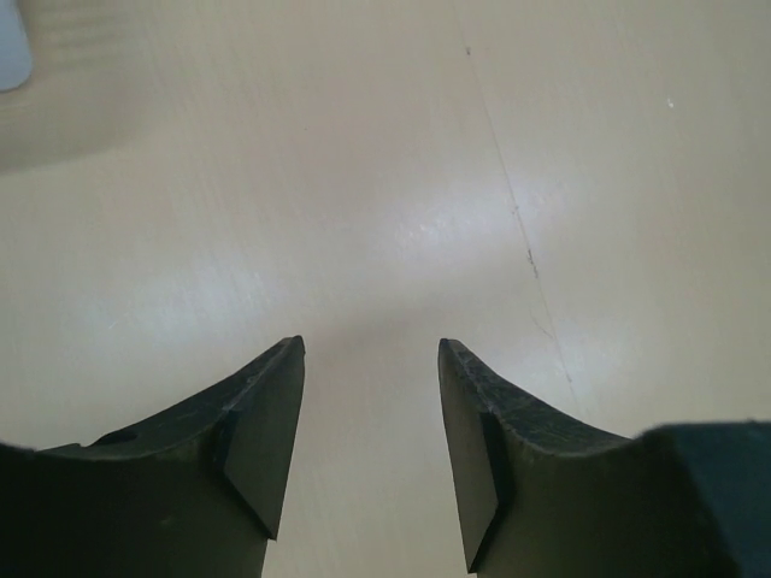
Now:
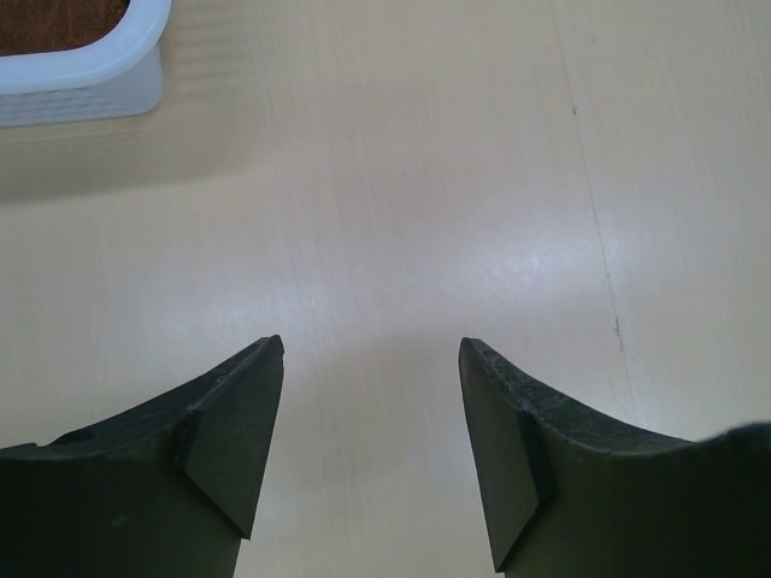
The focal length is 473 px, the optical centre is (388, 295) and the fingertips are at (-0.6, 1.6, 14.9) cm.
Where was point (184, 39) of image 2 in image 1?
[48, 3]
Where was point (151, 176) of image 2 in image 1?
[36, 156]
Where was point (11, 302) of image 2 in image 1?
out of view
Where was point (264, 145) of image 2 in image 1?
[157, 112]
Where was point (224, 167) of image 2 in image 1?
[118, 140]
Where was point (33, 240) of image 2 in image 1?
out of view
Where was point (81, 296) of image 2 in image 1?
out of view
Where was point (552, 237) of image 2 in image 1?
[462, 183]
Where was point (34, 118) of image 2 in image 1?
out of view
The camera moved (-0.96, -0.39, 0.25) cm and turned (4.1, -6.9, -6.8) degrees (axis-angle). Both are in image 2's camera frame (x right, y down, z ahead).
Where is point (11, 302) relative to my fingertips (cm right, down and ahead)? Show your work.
Same point in image 1: out of view, so can't triangulate
Depth ≈ 25.8 cm
Right of the camera ≈ -20.9 cm
Down from the camera ≈ 0.4 cm
Offset = (right, down, depth) − fingertips = (-20.9, 0.4, 25.8) − (-0.6, 1.6, 14.9) = (-20.3, -1.2, 10.9) cm
Between the fingers? no
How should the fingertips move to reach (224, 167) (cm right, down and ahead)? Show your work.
Same point in image 1: (118, 140)
Lens distortion: small, but the point shifts too little to triangulate reliably
Depth ≈ 27.6 cm
Right of the camera = (x − centre x) × depth ÷ focal length = (224 − 388) × 27.6 ÷ 473 = -9.6 cm
Down from the camera = (y − centre y) × depth ÷ focal length = (167 − 295) × 27.6 ÷ 473 = -7.5 cm
Offset = (right, down, depth) − fingertips = (-9.6, -7.5, 27.6) − (-0.6, 1.6, 14.9) = (-9.0, -9.1, 12.7) cm
Between the fingers? no
